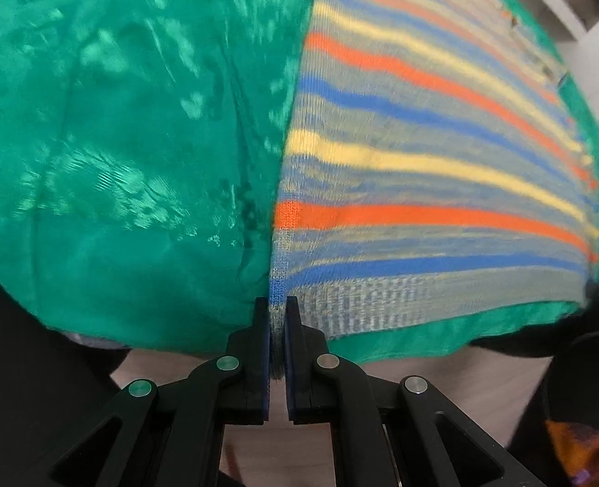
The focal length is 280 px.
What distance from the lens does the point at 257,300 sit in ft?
0.33

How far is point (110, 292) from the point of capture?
0.09 meters

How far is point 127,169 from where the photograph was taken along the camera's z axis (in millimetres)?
91

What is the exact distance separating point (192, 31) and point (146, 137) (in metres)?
0.06

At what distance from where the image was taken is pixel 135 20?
9.5 cm

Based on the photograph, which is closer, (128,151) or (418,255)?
(128,151)

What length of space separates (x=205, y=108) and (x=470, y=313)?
171mm

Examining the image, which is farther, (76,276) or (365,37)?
(365,37)

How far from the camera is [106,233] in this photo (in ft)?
0.29

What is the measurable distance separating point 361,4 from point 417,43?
0.04 metres

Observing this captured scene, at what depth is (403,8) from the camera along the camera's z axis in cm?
12.9

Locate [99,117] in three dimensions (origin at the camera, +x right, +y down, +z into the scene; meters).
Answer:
(-0.085, -0.054, 0.090)

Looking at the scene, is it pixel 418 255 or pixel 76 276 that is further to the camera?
pixel 418 255

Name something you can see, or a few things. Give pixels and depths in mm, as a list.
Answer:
- knitted garment (415,149): 122 mm

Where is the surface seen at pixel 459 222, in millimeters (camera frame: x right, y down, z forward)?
(84, -10, 132)

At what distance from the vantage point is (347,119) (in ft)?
0.37

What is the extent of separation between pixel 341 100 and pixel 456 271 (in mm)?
103

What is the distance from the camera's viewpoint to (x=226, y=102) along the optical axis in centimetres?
10.2
